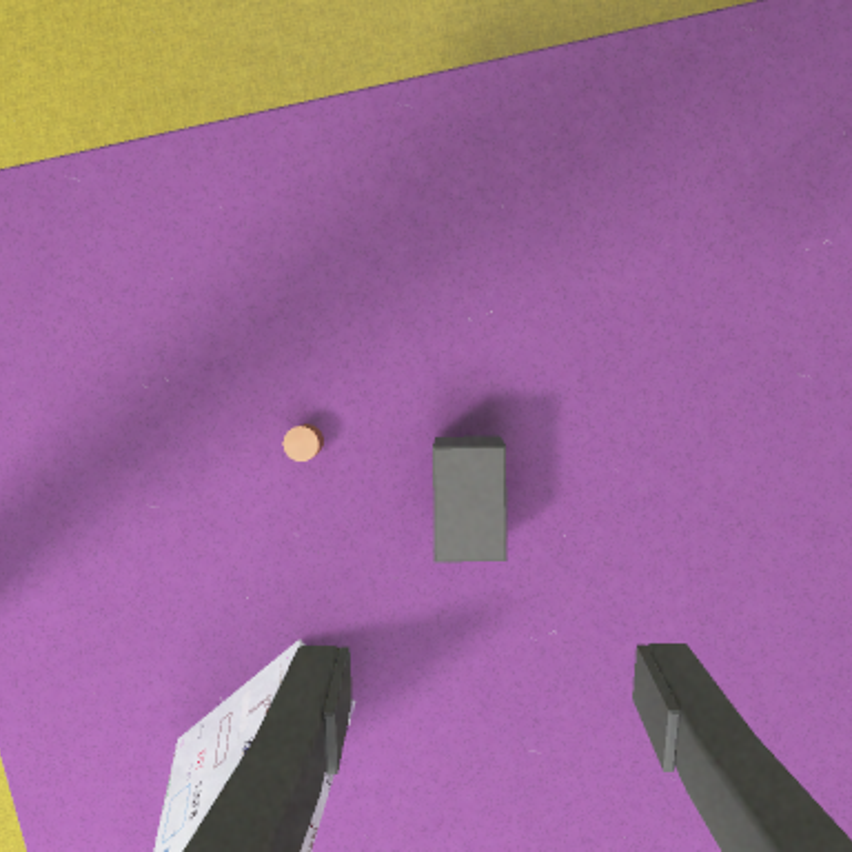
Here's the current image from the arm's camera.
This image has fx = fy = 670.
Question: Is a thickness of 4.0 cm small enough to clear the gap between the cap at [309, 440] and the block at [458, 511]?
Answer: Yep

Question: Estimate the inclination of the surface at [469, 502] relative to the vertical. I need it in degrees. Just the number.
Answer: 90

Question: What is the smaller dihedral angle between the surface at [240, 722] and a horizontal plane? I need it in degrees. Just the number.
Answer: 70

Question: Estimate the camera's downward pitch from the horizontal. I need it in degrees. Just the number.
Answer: 84

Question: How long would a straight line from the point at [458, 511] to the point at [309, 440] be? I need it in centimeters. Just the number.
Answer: 8.7

